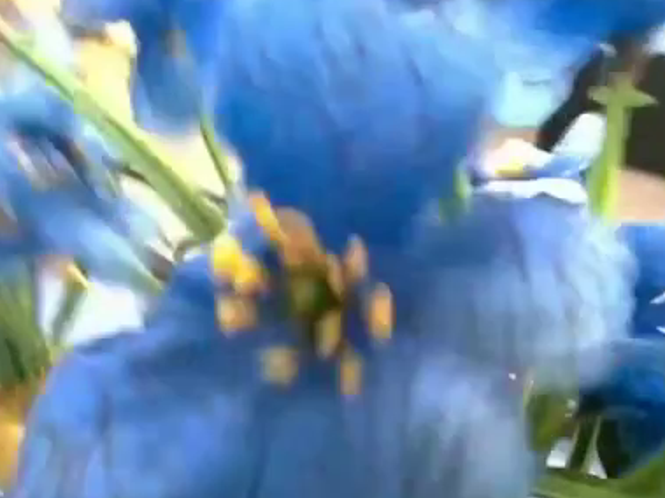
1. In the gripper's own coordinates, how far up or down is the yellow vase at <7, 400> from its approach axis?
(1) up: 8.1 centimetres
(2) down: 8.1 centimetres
2
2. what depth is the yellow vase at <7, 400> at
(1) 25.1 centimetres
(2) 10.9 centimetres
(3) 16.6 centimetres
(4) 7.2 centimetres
1
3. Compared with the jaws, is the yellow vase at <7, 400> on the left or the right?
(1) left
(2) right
1
